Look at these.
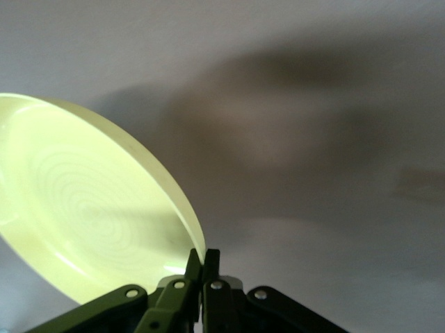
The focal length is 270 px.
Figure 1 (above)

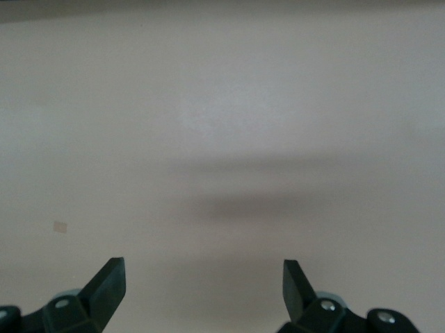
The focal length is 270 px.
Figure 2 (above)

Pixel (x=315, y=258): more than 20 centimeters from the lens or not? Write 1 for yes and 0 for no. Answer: 1
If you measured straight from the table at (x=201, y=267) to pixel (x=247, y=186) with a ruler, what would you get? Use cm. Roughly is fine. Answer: Roughly 20 centimeters in a straight line.
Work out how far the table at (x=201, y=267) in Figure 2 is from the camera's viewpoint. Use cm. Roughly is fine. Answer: About 57 centimeters.
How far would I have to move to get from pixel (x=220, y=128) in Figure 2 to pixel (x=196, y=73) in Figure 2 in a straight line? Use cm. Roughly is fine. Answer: approx 12 centimeters
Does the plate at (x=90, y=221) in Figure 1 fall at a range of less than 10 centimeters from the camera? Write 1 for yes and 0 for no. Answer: 0
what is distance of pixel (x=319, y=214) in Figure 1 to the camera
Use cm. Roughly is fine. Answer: Pixel (x=319, y=214) in Figure 1 sits about 21 centimeters away.
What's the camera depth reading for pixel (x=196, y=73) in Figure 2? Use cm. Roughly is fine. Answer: I'd say 53 centimeters.
